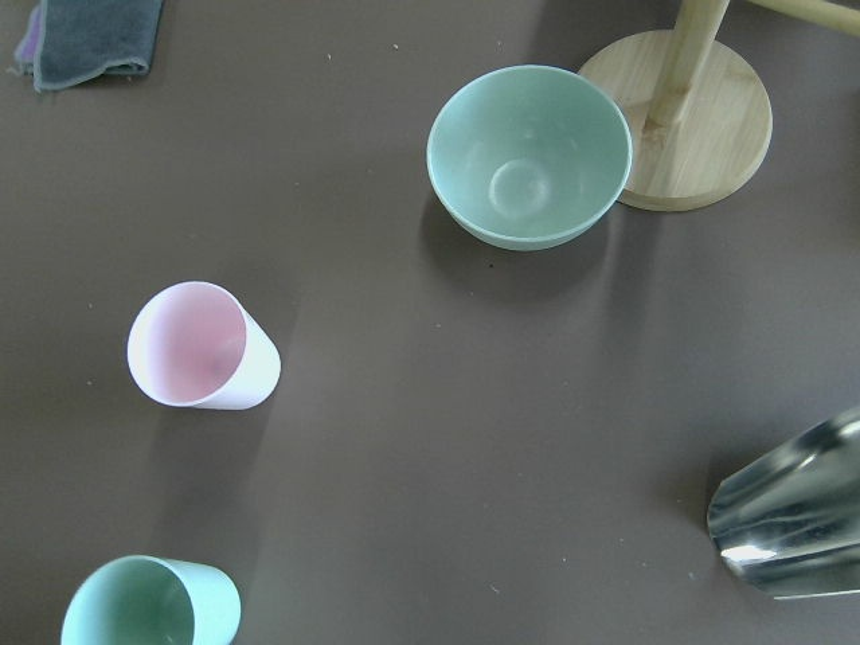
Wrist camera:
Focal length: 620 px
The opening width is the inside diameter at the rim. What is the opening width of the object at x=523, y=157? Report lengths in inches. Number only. 5.0
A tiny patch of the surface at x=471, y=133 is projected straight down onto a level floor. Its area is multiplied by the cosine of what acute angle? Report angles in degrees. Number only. 63
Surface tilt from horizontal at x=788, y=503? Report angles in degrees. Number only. 17
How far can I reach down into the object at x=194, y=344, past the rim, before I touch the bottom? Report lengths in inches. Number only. 3.2
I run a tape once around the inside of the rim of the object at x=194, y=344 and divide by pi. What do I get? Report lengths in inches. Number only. 2.8
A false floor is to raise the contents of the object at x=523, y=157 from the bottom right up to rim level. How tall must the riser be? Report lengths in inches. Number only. 1.9
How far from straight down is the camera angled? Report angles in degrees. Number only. 19
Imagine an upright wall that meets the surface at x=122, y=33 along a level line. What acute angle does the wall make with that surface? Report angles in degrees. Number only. 87
